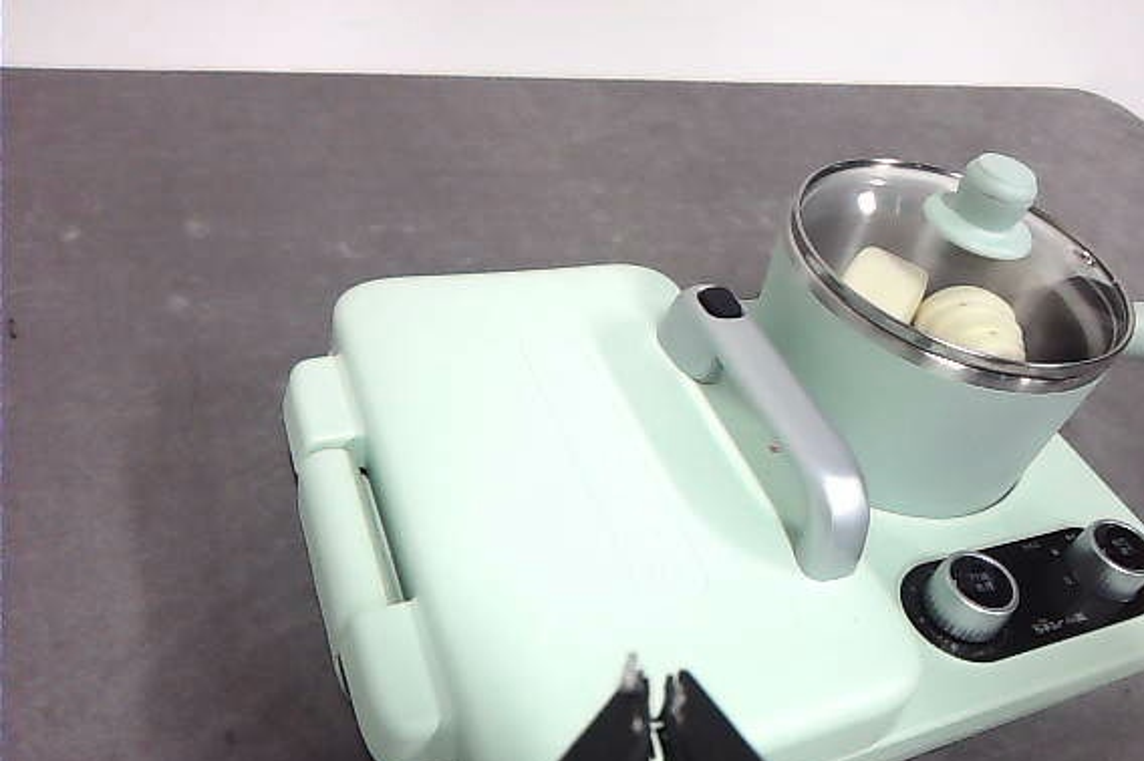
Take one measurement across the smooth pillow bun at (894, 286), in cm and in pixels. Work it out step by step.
True size ≈ 3.7 cm
Edge pixels: (852, 263), (921, 301)
Size in pixels = √((921 − 852)² + (301 − 263)²) = 79 px
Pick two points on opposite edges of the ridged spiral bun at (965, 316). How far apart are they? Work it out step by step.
True size ≈ 4.6 cm
Edge pixels: (922, 304), (1022, 333)
Size in pixels = √((1022 − 922)² + (333 − 304)²) = 104 px
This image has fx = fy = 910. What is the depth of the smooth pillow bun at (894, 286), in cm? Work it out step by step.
Depth = focal length × true size ÷ size in pixels = 910 × 3.7 ÷ 79 = 42.6 cm
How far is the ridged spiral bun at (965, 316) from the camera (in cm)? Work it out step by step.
Depth = focal length × true size ÷ size in pixels = 910 × 4.6 ÷ 104 = 40.2 cm
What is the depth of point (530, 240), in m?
0.61
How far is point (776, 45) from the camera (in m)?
0.85
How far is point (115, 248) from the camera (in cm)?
50.9
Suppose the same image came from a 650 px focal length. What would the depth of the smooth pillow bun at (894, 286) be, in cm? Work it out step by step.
Depth = focal length × true size ÷ size in pixels = 650 × 3.7 ÷ 79 = 30.4 cm
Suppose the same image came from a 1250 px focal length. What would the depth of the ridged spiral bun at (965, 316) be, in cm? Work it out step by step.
Depth = focal length × true size ÷ size in pixels = 1250 × 4.6 ÷ 104 = 55.3 cm
